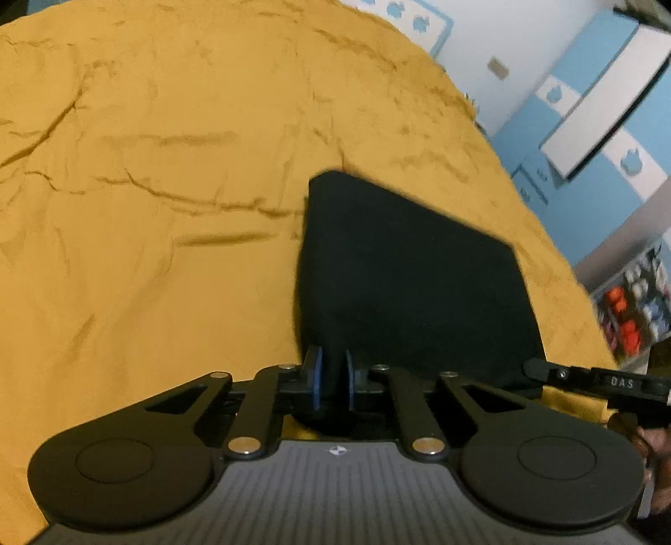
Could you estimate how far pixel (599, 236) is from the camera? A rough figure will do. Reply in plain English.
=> I'd say 1136mm.
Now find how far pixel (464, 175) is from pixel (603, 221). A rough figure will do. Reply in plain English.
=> 1247mm or so.
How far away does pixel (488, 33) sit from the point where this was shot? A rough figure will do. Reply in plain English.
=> 1279mm, roughly.
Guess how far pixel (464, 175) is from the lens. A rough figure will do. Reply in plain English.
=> Pixel (464, 175) sits about 495mm away.
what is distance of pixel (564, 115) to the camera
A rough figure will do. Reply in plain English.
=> Depth: 1328mm.
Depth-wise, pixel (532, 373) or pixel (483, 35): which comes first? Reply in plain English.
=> Pixel (532, 373) is in front.
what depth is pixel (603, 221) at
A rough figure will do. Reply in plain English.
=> It's 1112mm away.
